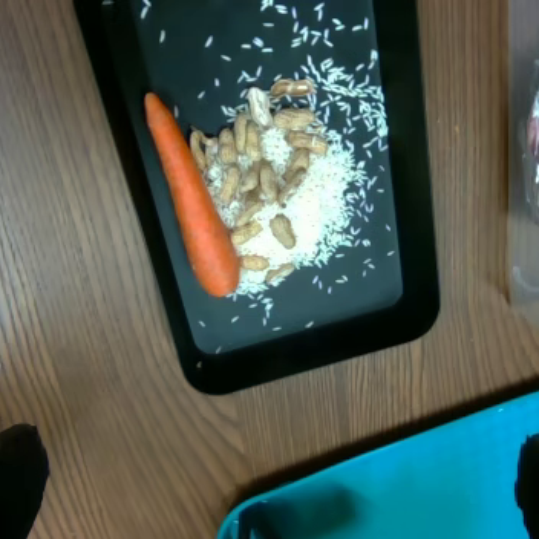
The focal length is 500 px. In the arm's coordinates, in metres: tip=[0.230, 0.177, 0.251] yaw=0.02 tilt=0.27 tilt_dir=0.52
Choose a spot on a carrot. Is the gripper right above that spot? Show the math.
Carrot: at (212, 254)
Spot straight below the gripper: (192, 212)
Error right in the picture: about 0.010 m
Error up in the picture: about -0.028 m
Picture right, in the arm's axes = (cos(yaw), sin(yaw)) = (cos(0.02), sin(0.02)) = (1.000, 0.020)
Picture up, in the arm's axes = (-sin(yaw), cos(yaw)) = (-0.020, 1.000)
Move = error right * picture right + error up * picture up = 0.010 * (1.000, 0.020) + (-0.028) * (-0.020, 1.000) = (0.011, -0.028) m
Goal = tip + move = (0.230, 0.177) + (0.011, -0.028) = (0.241, 0.149) m
Distance to move = sqrt(0.011^2 + (-0.028)^2) = 0.030 m
Lined up (within 0.02 m)? 0.030 >= 0.02, so no
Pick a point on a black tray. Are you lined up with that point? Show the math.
Black tray: at (378, 311)
Spot straight below the gripper: (192, 212)
Error right in the picture: about 0.141 m
Error up in the picture: about -0.089 m
Picture right, in the arm's axes = (cos(yaw), sin(yaw)) = (cos(0.02), sin(0.02)) = (1.000, 0.020)
Picture up, in the arm's axes = (-sin(yaw), cos(yaw)) = (-0.020, 1.000)
Move = error right * picture right + error up * picture up = 0.141 * (1.000, 0.020) + (-0.089) * (-0.020, 1.000) = (0.143, -0.086) m
Goal = tip + move = (0.230, 0.177) + (0.143, -0.086) = (0.373, 0.091) m
Distance to move = sqrt(0.143^2 + (-0.086)^2) = 0.167 m
Lined up (within 0.02 m)? 0.167 >= 0.02, so no
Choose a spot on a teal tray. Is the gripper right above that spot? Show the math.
Teal tray: at (415, 496)
Spot straight below the gripper: (192, 212)
Error right in the picture: about 0.194 m
Error up in the picture: about -0.282 m
Picture right, in the arm's axes = (cos(yaw), sin(yaw)) = (cos(0.02), sin(0.02)) = (1.000, 0.020)
Picture up, in the arm's axes = (-sin(yaw), cos(yaw)) = (-0.020, 1.000)
Move = error right * picture right + error up * picture up = 0.194 * (1.000, 0.020) + (-0.282) * (-0.020, 1.000) = (0.200, -0.278) m
Goal = tip + move = (0.230, 0.177) + (0.200, -0.278) = (0.430, -0.101) m
Distance to move = sqrt(0.200^2 + (-0.278)^2) = 0.342 m
Lined up (within 0.02 m)? 0.342 >= 0.02, so no
